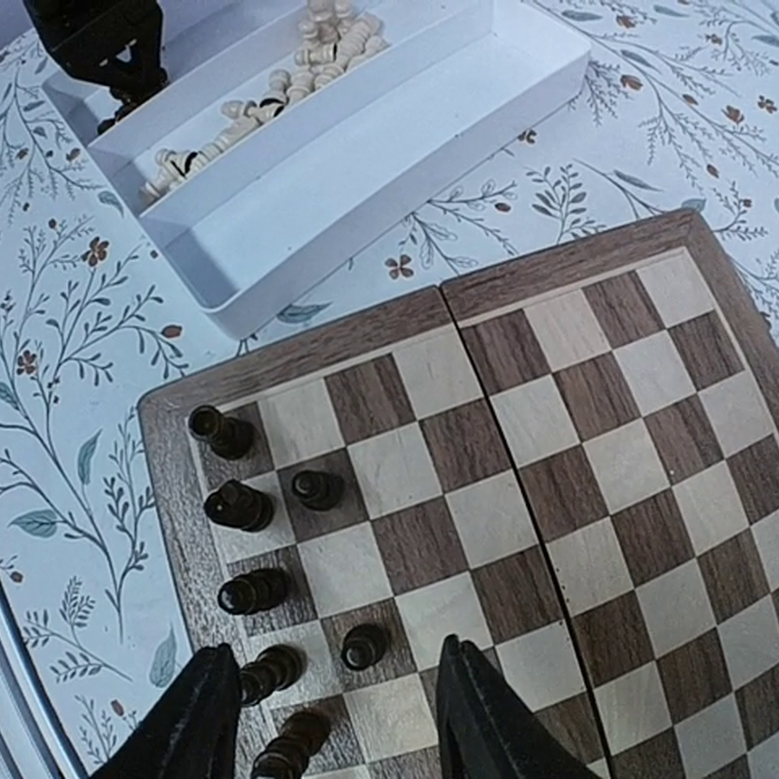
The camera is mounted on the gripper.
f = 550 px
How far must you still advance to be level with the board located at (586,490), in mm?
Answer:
95
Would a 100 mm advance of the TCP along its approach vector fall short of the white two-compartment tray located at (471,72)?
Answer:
Yes.
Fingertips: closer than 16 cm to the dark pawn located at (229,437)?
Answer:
Yes.
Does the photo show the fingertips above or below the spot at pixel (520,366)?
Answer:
Below.
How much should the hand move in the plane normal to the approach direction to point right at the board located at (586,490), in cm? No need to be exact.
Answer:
right by 10 / down by 3
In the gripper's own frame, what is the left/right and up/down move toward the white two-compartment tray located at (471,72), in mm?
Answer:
right by 89 / up by 136
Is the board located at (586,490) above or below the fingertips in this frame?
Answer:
Above.
